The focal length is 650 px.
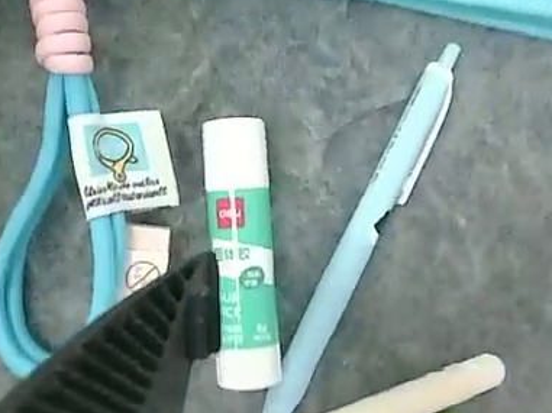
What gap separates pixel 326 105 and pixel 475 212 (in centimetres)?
6.6

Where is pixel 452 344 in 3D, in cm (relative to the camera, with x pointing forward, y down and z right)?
(22.8, 4.7, 6.1)

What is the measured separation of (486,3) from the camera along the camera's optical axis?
0.22 meters

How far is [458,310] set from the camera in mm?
228

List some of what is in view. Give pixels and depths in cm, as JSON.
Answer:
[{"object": "small printed tag", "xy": [120, 165], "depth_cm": 18.8}, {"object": "cream marker", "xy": [386, 409], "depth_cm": 21.5}, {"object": "white glue stick", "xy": [236, 248], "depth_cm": 19.5}, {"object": "light blue pen", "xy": [367, 235], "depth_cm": 21.5}, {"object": "pink ribbed collar", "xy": [61, 15], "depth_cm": 18.5}]

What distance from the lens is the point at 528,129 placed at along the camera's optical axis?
0.779ft

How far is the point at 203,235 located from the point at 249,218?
0.02 meters

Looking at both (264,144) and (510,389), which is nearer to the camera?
(264,144)

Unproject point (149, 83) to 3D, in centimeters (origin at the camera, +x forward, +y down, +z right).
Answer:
(20.6, -3.9, -4.0)

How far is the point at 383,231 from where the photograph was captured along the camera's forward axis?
0.733 feet

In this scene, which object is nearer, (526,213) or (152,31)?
(152,31)

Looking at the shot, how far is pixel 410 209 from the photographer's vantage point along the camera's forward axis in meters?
0.23

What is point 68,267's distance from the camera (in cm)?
20.0

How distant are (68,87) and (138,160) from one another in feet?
0.10

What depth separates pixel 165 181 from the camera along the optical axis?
19.5 centimetres

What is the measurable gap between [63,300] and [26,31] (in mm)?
83

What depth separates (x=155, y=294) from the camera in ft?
0.38

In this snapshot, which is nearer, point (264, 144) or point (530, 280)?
point (264, 144)
